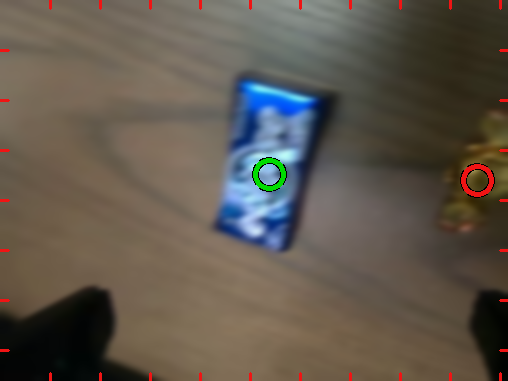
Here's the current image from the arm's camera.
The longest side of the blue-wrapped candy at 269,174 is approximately 79 millimetres.
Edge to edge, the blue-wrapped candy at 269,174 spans 37 millimetres.
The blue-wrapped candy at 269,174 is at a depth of 173 millimetres.
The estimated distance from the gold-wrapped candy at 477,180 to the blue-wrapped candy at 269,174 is 87 millimetres.
